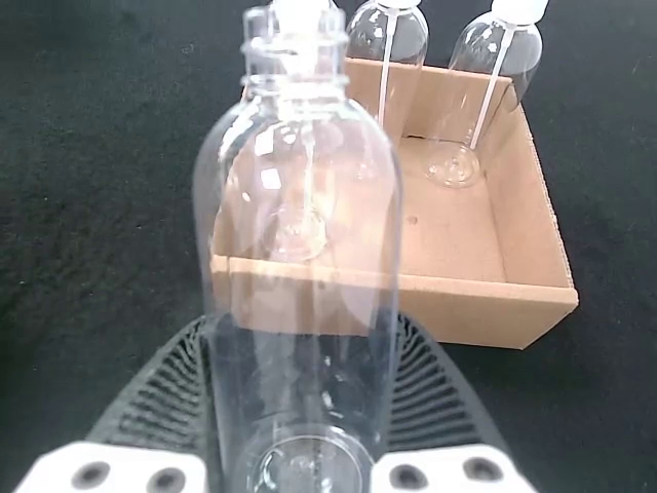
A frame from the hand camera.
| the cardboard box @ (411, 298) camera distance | 179 millimetres |
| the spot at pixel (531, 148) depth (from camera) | 222 millimetres |
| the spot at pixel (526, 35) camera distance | 207 millimetres |
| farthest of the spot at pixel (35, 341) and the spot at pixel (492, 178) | The spot at pixel (492, 178) |
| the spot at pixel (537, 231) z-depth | 205 millimetres |
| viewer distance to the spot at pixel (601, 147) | 283 millimetres |
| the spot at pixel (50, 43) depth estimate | 293 millimetres |
